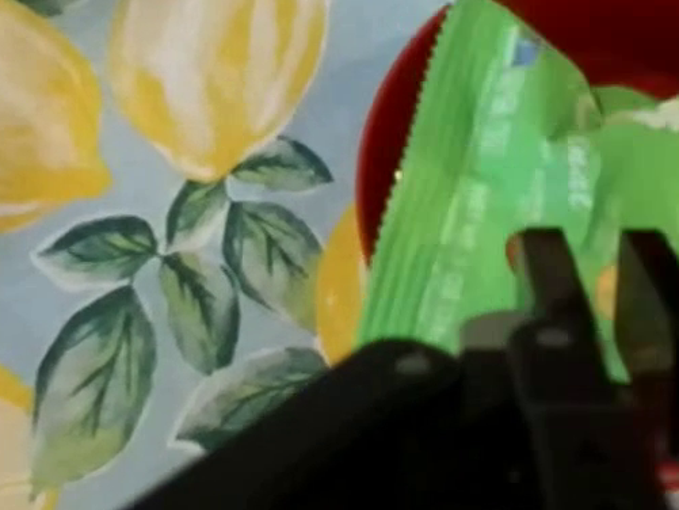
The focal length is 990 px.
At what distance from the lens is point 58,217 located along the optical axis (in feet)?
0.97

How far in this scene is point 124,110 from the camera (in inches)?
11.96

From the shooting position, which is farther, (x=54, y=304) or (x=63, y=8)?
(x=63, y=8)

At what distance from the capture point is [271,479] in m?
0.10

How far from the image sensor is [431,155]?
199mm

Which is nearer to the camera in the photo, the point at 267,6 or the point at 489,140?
the point at 489,140

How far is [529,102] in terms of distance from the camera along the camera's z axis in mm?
197

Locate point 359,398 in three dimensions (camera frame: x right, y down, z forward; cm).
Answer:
(0.2, 1.6, 11.4)

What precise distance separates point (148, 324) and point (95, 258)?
0.03 m

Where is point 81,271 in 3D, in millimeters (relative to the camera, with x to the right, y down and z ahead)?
(-73, 4, 293)

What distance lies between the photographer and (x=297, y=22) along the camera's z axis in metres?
0.30

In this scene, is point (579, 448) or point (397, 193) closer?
point (579, 448)

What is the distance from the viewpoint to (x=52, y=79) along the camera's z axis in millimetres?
309

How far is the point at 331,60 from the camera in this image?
0.982 ft

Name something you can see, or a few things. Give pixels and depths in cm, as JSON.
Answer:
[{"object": "red bowl", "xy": [674, 8], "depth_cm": 23.3}, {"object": "shiny green packet", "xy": [484, 194], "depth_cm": 19.1}]

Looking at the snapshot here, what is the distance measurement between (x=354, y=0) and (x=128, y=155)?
0.08 metres

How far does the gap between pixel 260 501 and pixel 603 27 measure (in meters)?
0.18

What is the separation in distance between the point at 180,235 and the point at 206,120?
0.118ft
